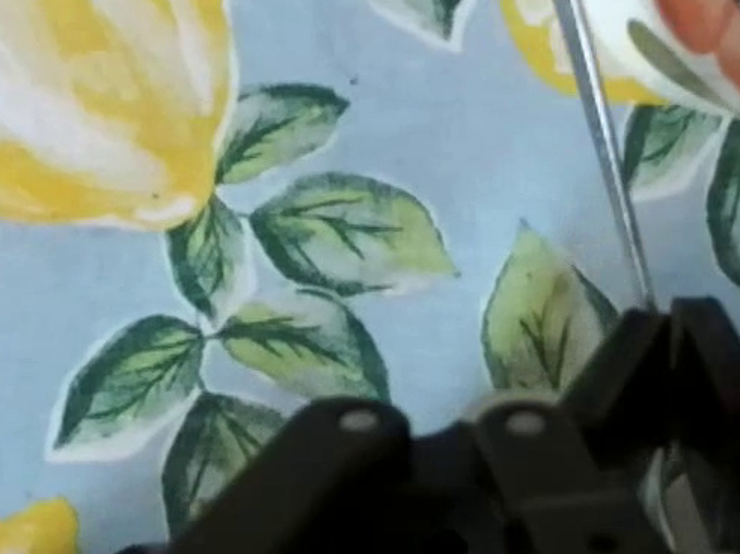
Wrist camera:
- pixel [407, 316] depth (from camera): 23 centimeters.
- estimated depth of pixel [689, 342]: 15 centimeters.
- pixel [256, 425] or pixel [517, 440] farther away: Pixel [256, 425].
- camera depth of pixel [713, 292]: 24 centimeters.
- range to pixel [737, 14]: 15 centimeters.
